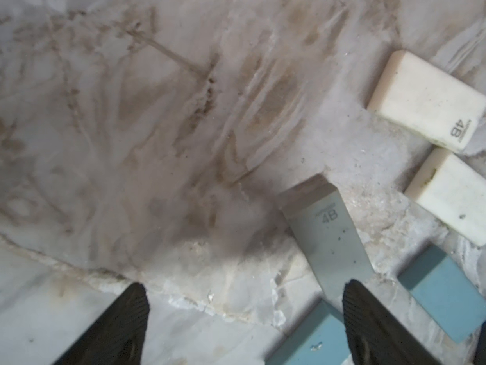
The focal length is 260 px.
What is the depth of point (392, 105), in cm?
10.4
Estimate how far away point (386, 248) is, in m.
0.13
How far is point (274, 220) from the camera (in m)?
0.12
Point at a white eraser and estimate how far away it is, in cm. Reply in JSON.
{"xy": [420, 97], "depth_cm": 10.4}
